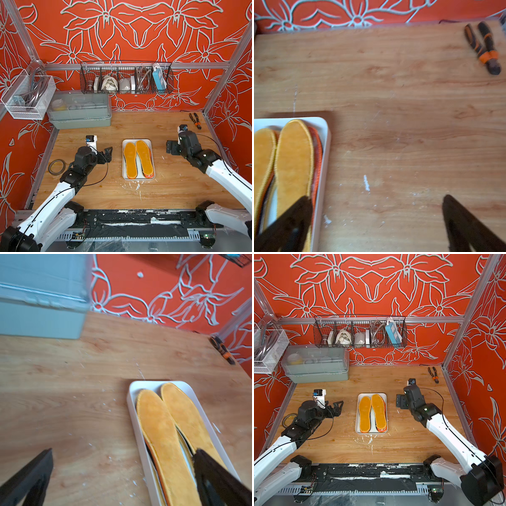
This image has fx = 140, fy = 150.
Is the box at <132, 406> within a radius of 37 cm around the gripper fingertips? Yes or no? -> Yes
